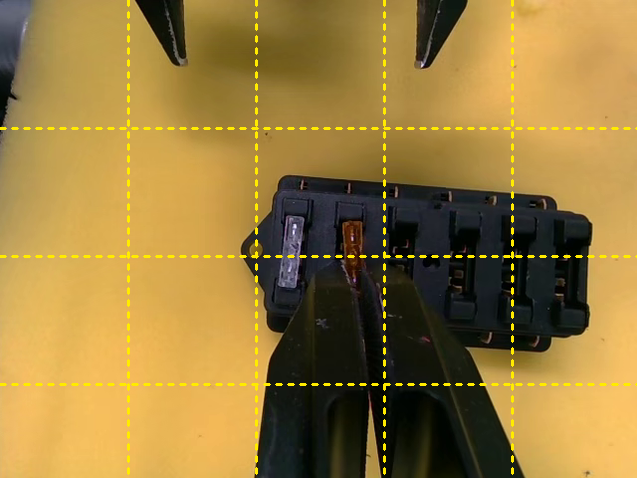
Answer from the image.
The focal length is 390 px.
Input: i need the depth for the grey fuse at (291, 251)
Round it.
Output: Somewhere near 4 inches.
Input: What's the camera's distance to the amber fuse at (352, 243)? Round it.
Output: Depth: 4 inches.
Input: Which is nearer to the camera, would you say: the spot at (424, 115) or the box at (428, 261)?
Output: Should be the box at (428, 261).
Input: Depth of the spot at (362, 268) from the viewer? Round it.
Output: Estimated at 4 inches.
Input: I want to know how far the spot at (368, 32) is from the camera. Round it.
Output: About 6 inches.
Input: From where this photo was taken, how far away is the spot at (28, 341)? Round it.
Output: 5 inches.
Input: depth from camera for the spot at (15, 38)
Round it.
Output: Depth: 6 inches.
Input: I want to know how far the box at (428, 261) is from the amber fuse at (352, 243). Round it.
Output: Straight line: 1 inch.
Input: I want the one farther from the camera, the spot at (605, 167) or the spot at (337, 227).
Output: The spot at (605, 167) is further away.
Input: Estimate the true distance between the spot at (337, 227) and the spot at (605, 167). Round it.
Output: About 4 inches apart.
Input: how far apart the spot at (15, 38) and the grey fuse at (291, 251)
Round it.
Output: About 5 inches.
